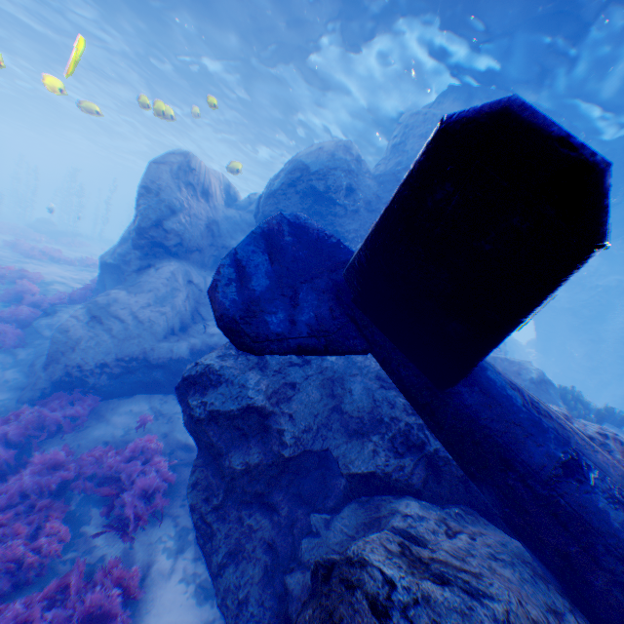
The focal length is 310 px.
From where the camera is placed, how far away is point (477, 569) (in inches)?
105

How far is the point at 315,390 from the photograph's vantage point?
17.7 ft

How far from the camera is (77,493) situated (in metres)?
6.32

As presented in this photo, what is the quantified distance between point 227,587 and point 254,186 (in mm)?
43370

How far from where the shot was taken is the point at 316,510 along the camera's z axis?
15.9 feet

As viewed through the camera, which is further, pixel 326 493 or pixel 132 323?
pixel 132 323

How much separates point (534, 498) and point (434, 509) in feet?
4.12

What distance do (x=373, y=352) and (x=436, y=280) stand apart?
57.4 inches

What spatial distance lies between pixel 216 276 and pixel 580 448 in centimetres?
427

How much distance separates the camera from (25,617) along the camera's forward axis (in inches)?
160

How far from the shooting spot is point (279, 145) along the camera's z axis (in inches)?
987

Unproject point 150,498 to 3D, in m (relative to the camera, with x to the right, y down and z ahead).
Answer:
(-3.36, 3.89, 6.50)

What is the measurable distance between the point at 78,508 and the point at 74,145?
63071 millimetres

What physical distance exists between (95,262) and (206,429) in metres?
20.4

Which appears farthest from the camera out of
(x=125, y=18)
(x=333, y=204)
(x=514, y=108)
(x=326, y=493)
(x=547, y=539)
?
(x=125, y=18)

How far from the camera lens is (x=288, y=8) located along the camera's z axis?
11531 millimetres

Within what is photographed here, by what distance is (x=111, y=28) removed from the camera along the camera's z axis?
1594 cm

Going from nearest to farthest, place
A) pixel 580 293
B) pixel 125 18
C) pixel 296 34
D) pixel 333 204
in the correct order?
pixel 333 204, pixel 296 34, pixel 125 18, pixel 580 293

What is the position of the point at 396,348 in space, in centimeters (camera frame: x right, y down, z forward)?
(93, 40, 345)

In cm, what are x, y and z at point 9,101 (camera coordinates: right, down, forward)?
(-3426, -2378, 3531)

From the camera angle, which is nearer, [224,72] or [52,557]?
[52,557]

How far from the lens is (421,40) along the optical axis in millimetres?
11242

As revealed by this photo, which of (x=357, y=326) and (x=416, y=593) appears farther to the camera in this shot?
(x=357, y=326)
